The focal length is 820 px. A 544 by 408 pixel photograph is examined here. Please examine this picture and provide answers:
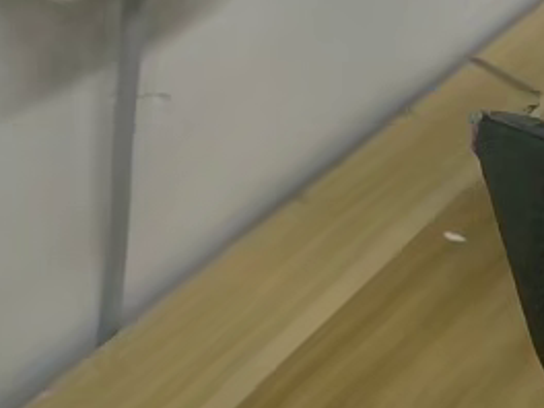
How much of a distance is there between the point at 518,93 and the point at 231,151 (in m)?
0.202

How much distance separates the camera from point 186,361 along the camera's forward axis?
0.314m

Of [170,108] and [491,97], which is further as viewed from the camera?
[491,97]

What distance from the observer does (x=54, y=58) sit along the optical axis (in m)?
0.226

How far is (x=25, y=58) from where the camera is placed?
0.711ft

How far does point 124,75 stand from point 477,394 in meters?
0.174

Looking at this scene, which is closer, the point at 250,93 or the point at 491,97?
the point at 250,93

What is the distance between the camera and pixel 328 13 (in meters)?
0.344

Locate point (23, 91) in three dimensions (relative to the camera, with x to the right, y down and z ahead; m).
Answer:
(-0.071, -0.031, 0.223)

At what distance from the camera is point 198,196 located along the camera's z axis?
336 mm

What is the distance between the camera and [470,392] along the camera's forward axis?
31.9cm

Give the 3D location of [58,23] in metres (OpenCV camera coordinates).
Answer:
(-0.060, -0.050, 0.219)

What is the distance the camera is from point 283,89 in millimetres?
348

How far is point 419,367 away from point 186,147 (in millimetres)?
119

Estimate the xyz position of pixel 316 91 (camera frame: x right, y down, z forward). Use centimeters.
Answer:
(1.9, -5.1, 37.1)

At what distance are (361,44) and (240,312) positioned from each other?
0.139 meters

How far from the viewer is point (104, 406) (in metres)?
0.297

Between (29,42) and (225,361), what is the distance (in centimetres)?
15.2

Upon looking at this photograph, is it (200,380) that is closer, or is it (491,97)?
(200,380)

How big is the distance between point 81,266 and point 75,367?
0.143 ft

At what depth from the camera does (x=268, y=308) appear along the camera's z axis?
336 millimetres
